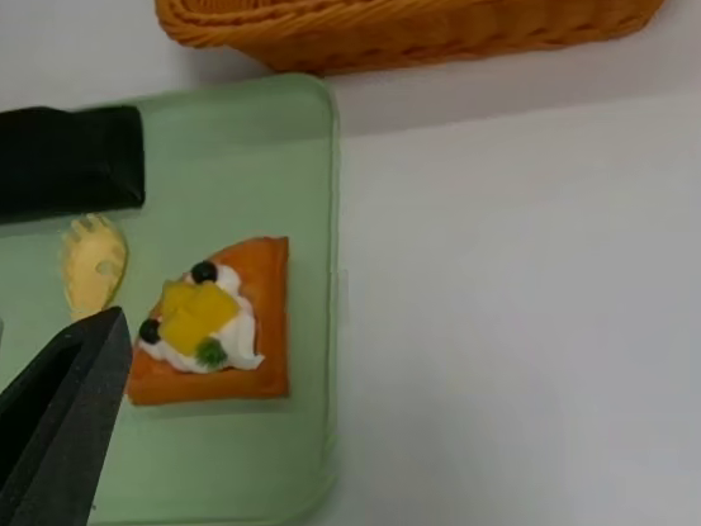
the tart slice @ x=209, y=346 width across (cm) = 7.0
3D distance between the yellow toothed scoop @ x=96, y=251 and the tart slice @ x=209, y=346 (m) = 0.121
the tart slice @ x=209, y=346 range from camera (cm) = 39.1
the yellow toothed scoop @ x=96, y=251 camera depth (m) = 0.464
